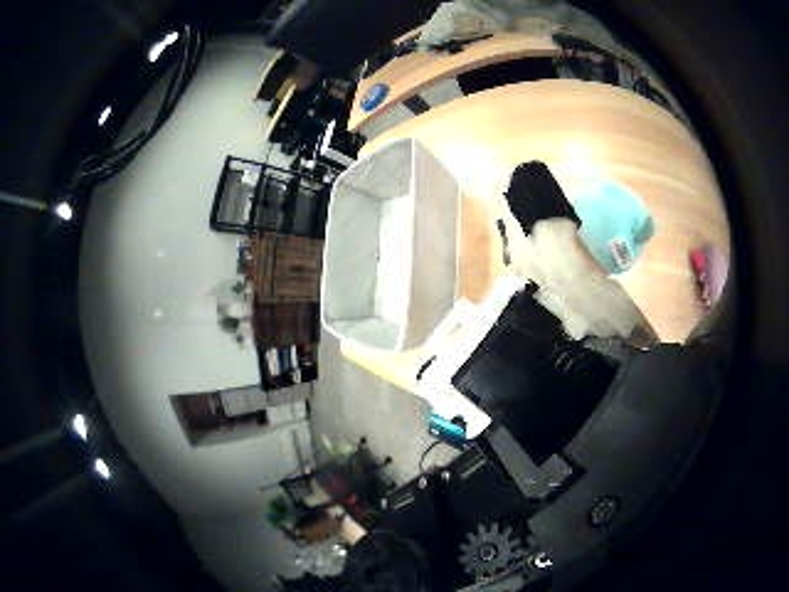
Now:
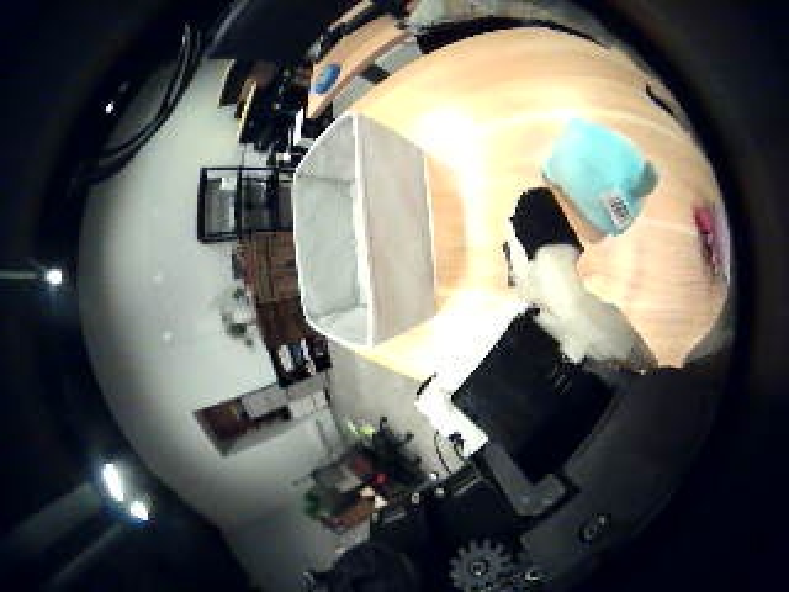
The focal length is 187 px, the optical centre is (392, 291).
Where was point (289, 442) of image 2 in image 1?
[262, 447]
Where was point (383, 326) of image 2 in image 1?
[408, 335]
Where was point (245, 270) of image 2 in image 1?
[249, 265]
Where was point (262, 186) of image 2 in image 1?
[282, 187]
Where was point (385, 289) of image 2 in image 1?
[418, 300]
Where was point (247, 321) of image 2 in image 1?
[242, 317]
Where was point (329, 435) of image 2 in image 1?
[303, 447]
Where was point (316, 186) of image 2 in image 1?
[354, 196]
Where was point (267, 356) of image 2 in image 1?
[255, 356]
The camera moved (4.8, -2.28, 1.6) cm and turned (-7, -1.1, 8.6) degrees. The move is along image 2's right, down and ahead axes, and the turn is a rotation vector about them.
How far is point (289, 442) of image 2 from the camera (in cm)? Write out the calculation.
In image 1: (262, 447)
Lens distortion: too large to triangulate
Depth ~ 246.0 cm
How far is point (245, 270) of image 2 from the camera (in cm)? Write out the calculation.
In image 1: (249, 265)
Lens distortion: too large to triangulate
Depth ~ 178.5 cm
